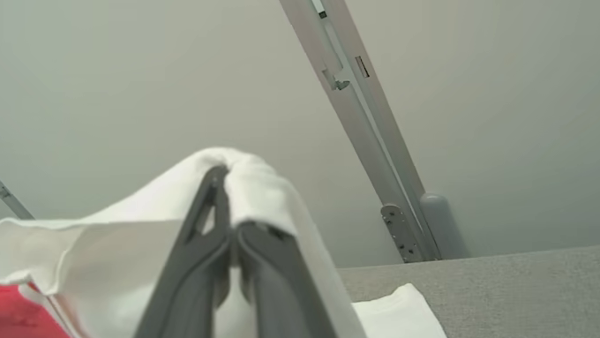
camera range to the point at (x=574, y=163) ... 25.7 inches.
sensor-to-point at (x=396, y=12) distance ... 23.1 inches.
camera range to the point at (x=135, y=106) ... 31.5 inches.
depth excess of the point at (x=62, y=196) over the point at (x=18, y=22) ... 11.4 inches.
